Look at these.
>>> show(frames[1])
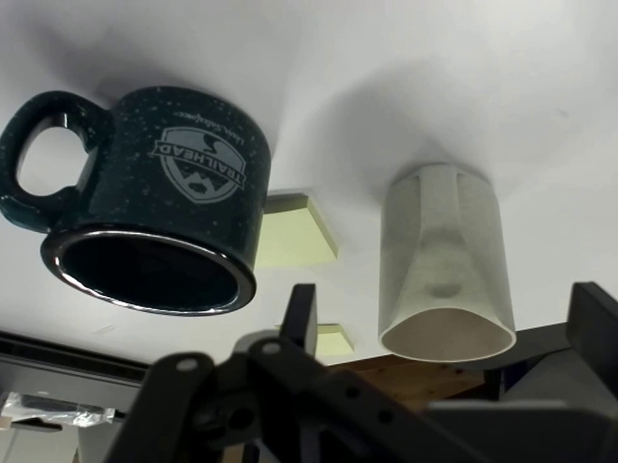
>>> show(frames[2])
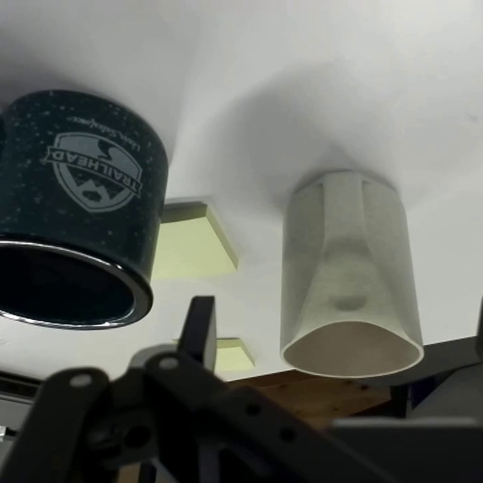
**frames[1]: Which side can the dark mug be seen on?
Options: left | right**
left

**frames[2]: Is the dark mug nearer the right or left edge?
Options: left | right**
left

